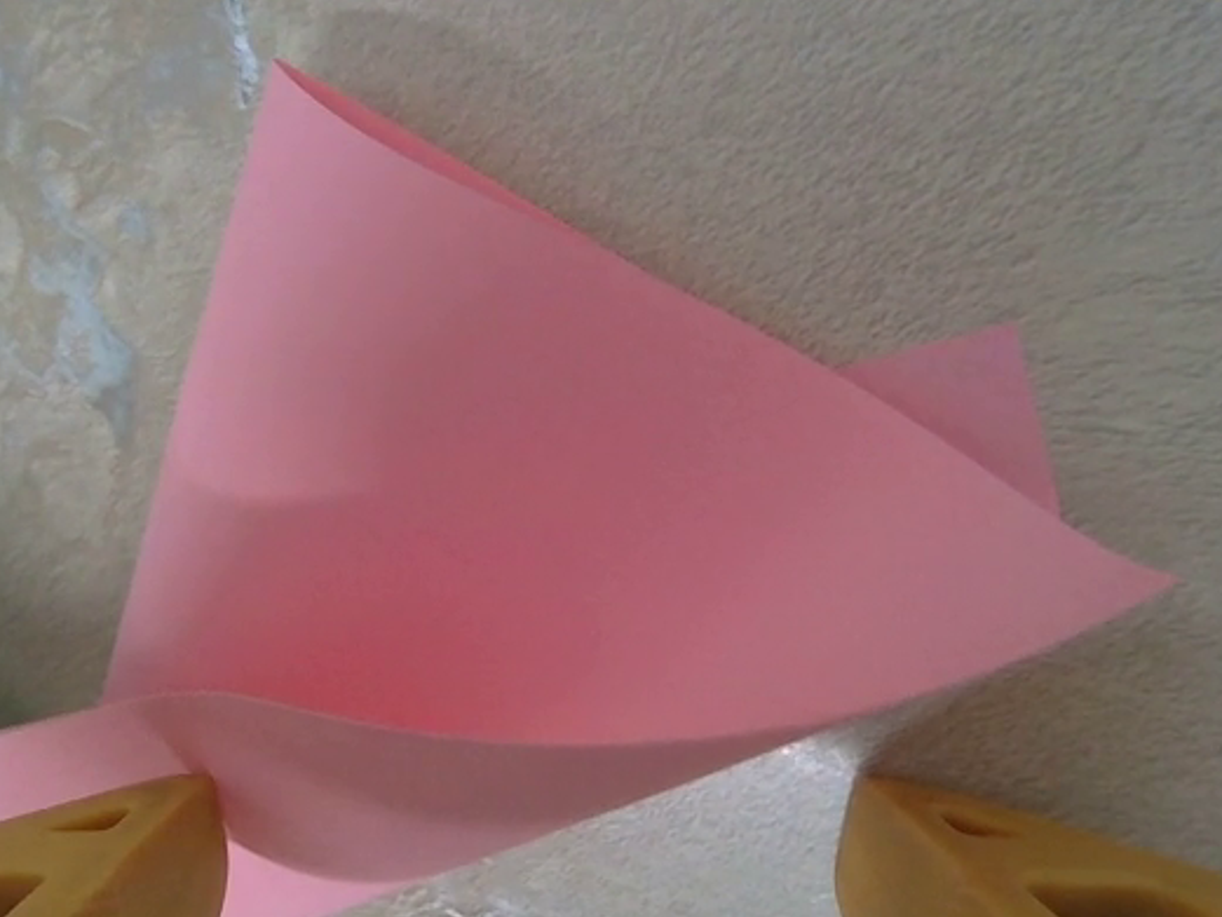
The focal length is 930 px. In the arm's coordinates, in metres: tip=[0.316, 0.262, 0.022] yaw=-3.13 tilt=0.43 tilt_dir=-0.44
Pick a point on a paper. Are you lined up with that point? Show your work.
Paper: at (521, 542)
Where the gripper would land: (549, 797)
Offset right in the picture ~ -0.004 m
Offset up in the picture ~ 0.026 m
Picture right, in the arm's axes = (cos(yaw), sin(yaw)) = (cos(-3.13), sin(-3.13)) = (-1.000, -0.012)
Picture up, in the arm's axes = (-sin(yaw), cos(yaw)) = (0.012, -1.000)
Move = offset right * picture right + offset up * picture up = -0.004 * (-1.000, -0.012) + 0.026 * (0.012, -1.000) = (0.004, -0.026) m
Goal = tip + move = (0.316, 0.262) + (0.004, -0.026) = (0.320, 0.236) m
Distance to move = sqrt(0.004**2 + (-0.026)**2) = 0.026 m
Lined up (within 0.02 m)? 0.026 >= 0.02, so no
